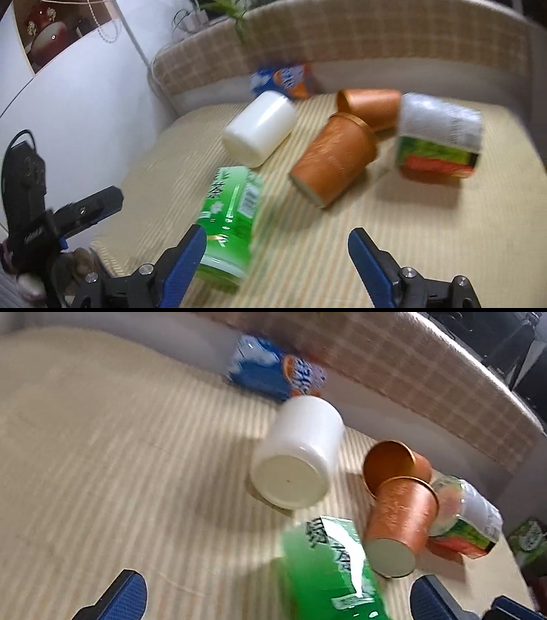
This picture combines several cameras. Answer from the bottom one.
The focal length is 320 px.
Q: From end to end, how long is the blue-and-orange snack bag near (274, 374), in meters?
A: close to 0.119 meters
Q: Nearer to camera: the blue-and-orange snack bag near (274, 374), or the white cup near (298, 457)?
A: I'd say the white cup.
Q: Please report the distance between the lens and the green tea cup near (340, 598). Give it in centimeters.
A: Maybe 18.4 centimeters.
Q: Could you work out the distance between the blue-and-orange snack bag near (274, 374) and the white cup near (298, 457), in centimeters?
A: I get 17.6 centimeters.
